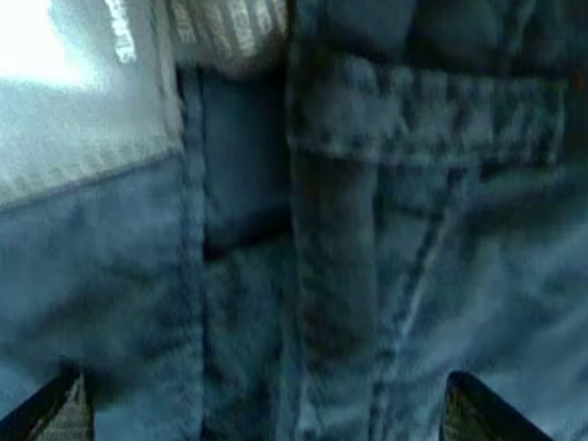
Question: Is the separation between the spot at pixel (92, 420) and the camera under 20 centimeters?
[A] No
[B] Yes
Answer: [B]

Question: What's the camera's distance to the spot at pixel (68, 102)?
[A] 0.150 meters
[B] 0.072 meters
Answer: [B]

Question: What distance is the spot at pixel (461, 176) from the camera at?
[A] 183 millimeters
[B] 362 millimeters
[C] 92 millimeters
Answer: [C]

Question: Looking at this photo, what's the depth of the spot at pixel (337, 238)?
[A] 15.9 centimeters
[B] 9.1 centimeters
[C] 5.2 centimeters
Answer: [B]

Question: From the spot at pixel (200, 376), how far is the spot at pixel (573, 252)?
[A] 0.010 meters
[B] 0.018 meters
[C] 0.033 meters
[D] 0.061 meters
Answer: [D]

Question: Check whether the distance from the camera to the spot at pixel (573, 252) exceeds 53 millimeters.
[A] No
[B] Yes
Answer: [B]

